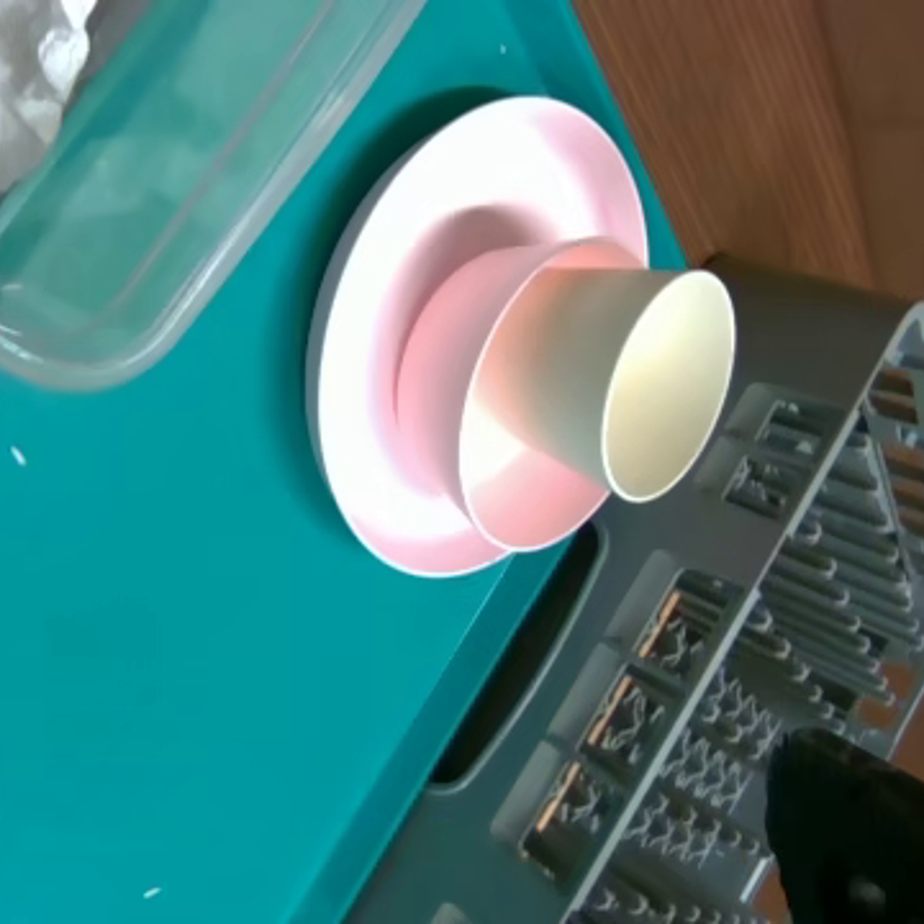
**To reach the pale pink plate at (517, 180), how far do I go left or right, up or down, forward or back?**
5.3 cm to the right, then 3.0 cm up, then 25.2 cm forward.

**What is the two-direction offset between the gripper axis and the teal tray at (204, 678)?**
6.2 cm to the left, then 13.4 cm down.

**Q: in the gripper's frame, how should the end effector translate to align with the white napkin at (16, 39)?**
7.1 cm to the left, then 7.5 cm up.

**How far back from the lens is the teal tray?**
30.6 cm.

